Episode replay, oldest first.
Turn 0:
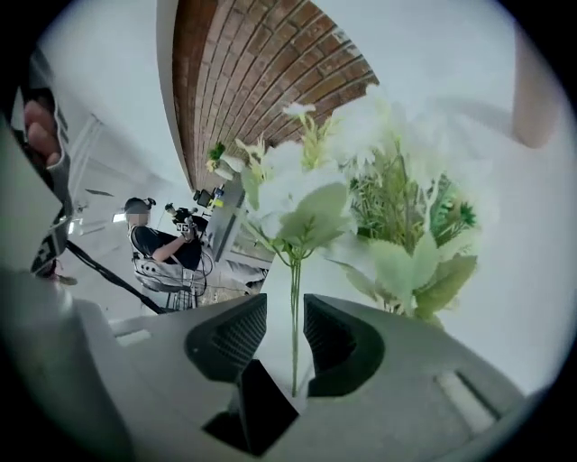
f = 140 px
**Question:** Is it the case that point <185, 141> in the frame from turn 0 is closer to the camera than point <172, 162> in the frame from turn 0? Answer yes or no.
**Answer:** yes

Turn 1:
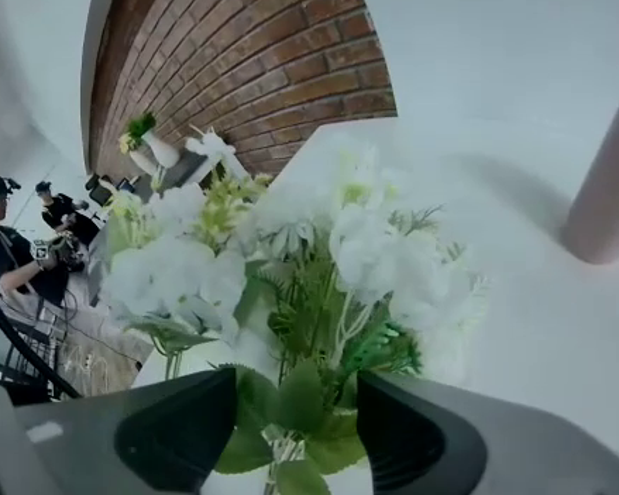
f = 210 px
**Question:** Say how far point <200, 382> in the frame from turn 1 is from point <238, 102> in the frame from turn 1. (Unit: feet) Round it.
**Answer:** 3 ft

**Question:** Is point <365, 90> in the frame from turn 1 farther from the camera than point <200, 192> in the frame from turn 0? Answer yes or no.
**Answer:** no

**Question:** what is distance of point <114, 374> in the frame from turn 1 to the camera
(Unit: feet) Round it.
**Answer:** 4 ft

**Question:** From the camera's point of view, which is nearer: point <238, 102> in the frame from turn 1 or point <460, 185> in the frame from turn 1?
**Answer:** point <460, 185> in the frame from turn 1

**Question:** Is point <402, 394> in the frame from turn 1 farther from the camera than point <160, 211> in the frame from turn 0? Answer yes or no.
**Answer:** no

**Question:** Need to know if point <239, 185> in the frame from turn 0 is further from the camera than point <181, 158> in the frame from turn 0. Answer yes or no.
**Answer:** no

